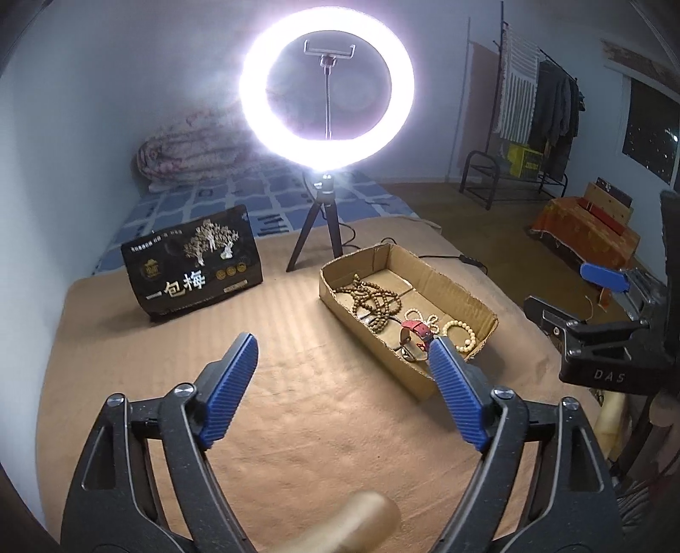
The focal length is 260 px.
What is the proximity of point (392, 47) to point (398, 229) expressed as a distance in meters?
0.462

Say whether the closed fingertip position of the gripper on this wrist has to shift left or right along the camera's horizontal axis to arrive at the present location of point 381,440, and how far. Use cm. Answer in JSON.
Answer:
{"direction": "right", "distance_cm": 4.8}

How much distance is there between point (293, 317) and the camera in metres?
0.417

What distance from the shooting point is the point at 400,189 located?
1871 millimetres

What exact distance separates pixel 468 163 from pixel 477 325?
1845 millimetres

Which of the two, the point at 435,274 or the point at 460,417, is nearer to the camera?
the point at 460,417

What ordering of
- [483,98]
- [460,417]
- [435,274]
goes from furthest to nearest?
[483,98]
[435,274]
[460,417]

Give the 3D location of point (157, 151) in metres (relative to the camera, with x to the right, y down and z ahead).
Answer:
(-0.741, -0.475, 0.792)

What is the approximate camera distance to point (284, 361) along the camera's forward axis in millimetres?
350

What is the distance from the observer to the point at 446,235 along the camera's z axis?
137.0 cm

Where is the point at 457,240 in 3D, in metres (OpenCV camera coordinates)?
(0.639, -0.157, 1.337)

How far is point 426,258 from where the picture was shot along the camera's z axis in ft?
1.870

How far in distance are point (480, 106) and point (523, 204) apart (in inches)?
37.70

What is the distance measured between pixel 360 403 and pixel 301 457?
104 mm

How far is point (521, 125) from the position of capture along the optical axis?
4.870ft

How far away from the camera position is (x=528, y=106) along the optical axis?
54.52 inches

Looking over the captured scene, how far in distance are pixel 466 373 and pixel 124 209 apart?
1.127 meters

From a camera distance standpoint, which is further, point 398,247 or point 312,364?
point 398,247

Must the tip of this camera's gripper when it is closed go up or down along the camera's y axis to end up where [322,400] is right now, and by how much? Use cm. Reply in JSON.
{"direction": "down", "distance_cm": 13.3}

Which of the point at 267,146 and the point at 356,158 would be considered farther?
the point at 356,158

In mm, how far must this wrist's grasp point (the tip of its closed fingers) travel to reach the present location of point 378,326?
278

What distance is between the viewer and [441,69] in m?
1.454

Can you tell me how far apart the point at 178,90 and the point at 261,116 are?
1.259 metres

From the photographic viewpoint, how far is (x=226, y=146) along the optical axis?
944mm

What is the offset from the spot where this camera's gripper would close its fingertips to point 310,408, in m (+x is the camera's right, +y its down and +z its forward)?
(-0.038, 0.142, 0.165)

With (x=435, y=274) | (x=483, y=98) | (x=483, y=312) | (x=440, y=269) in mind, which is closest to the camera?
(x=483, y=312)

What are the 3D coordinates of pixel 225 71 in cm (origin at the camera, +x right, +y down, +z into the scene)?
(-61.8, -106.0, 100.9)
